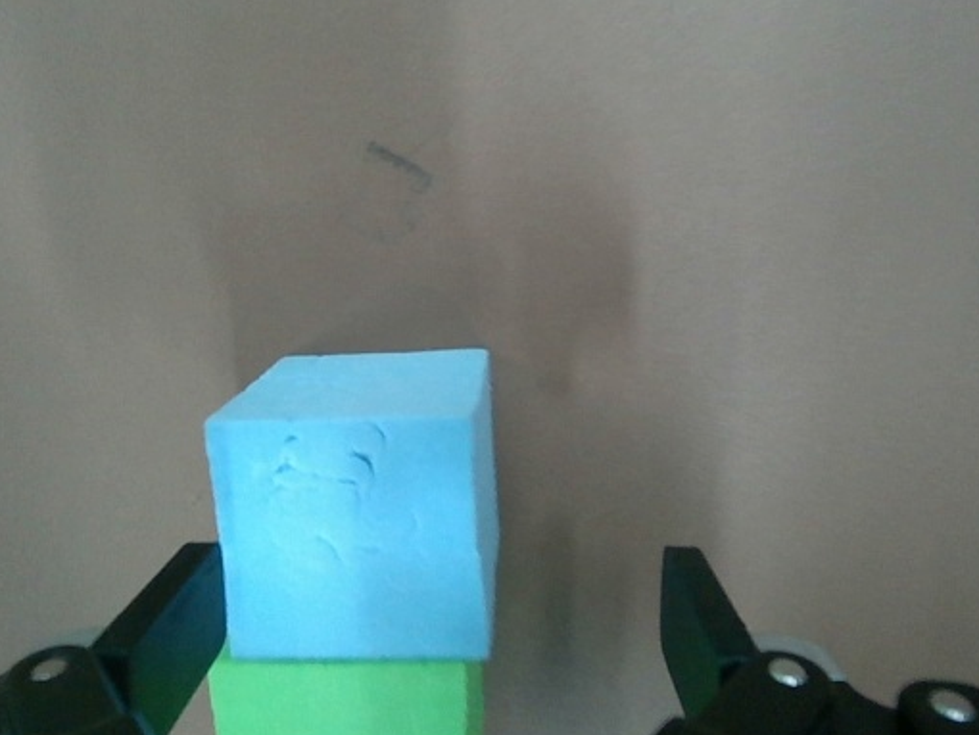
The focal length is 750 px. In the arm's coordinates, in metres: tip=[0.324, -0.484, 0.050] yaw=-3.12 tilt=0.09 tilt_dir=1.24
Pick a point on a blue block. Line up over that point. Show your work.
Blue block: pixel (354, 480)
Spot straight below the gripper: (443, 584)
Offset right in the picture ≈ -0.019 m
Offset up in the picture ≈ 0.024 m
Picture right, in the arm's axes = (cos(yaw), sin(yaw)) = (cos(-3.12), sin(-3.12)) = (-1.000, -0.022)
Picture up, in the arm's axes = (-sin(yaw), cos(yaw)) = (0.022, -1.000)
Move = offset right × picture right + offset up × picture up = -0.019 × (-1.000, -0.022) + 0.024 × (0.022, -1.000) = (0.020, -0.024) m
New position = tip + move = (0.324, -0.484) + (0.020, -0.024) = (0.344, -0.508) m
Length of the move = √(0.020² + (-0.024)²) = 0.031 m
Lined up before the move (within 0.02 m)? 0.031 ≥ 0.02, so no
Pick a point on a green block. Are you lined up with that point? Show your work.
Green block: pixel (285, 711)
Spot straight below the gripper: (443, 584)
Offset right in the picture ≈ -0.039 m
Offset up in the picture ≈ -0.033 m
Picture right, in the arm's axes = (cos(yaw), sin(yaw)) = (cos(-3.12), sin(-3.12)) = (-1.000, -0.022)
Picture up, in the arm's axes = (-sin(yaw), cos(yaw)) = (0.022, -1.000)
Move = offset right × picture right + offset up × picture up = -0.039 × (-1.000, -0.022) + (-0.033) × (0.022, -1.000) = (0.038, 0.034) m
New position = tip + move = (0.324, -0.484) + (0.038, 0.034) = (0.362, -0.450) m
Length of the move = √(0.038² + 0.034²) = 0.051 m
Lined up (within 0.02 m)? 0.051 ≥ 0.02, so no
